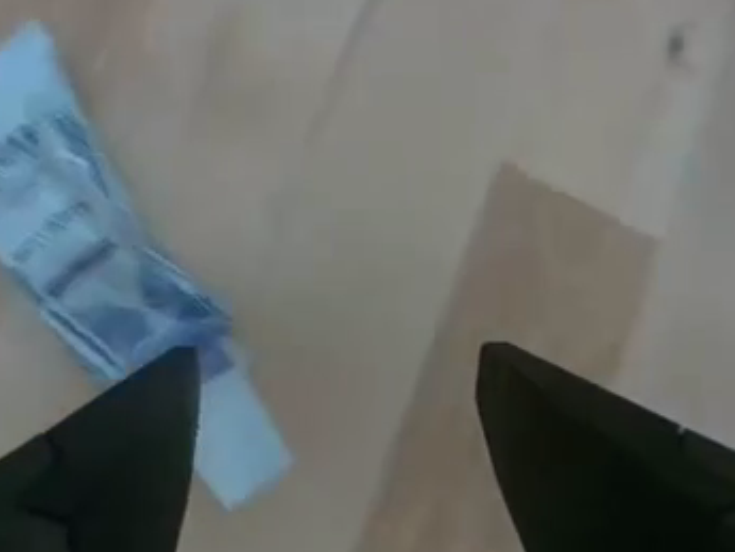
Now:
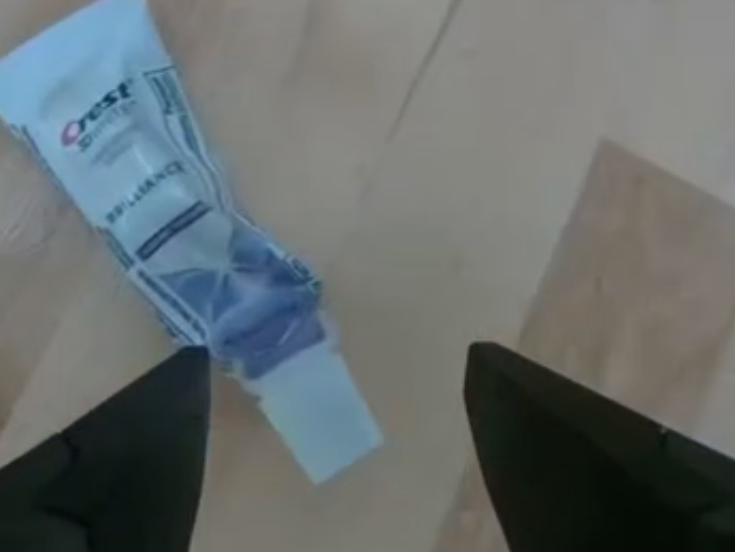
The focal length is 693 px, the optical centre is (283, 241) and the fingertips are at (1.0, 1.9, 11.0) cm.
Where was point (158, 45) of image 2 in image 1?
[63, 86]
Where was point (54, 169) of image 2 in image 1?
out of view
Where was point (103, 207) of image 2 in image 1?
[13, 248]
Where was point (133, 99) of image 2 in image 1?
[37, 141]
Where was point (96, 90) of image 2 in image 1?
[1, 132]
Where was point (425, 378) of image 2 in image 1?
[335, 401]
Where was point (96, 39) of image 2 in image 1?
out of view
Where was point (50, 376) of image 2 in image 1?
out of view
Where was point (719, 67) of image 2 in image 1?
[606, 95]
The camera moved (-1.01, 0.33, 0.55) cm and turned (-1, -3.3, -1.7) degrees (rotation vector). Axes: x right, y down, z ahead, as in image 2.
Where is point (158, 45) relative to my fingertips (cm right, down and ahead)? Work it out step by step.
In image 1: (63, 86)
Lens distortion: small
Corrected for the turn = (63, 86) rotated by (1, 3.3, 1.7) degrees = (110, 70)
Disparity in x = 110 - 158 = -48 px
Pixels from centre = 110 - 283 = -173 px
Depth = (focal length × move right - pixels from centre × move ahead) / disparity = (693 × (-1.01) - (-173) × 0.55) / (-48) = (-699.93 - (-95.15)) / (-48) = -604.78 / (-48) = 12.6 cm
Right of the camera = (x - centre x) × depth / focal length = (158 - 283) × 12.6 / 693 = -2.3 cm
Down from the camera = (y - centre y) × depth / focal length = (45 - 241) × 12.6 / 693 = -3.6 cm
Offset = (right, down, depth) - fingertips = (-2.3, -3.6, 12.6) - (1.0, 1.9, 11.0) = (-3.3, -5.5, 1.6) cm
If I closed now, would that point be between the fingertips? no
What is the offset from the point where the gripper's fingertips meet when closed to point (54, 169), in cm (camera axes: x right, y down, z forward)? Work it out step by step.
In image 1: out of view, so can't triangulate
Estimated depth ≈ 12.6 cm
Right of the camera = (x - centre x) × depth / focal length = (54 - 283) × 12.6 / 693 = -4.2 cm
Down from the camera = (y - centre y) × depth / focal length = (169 - 241) × 12.6 / 693 = -1.3 cm
Offset = (right, down, depth) - fingertips = (-4.2, -1.3, 12.6) - (1.0, 1.9, 11.0) = (-5.2, -3.2, 1.6) cm
If I closed now, would that point be between the fingertips? no
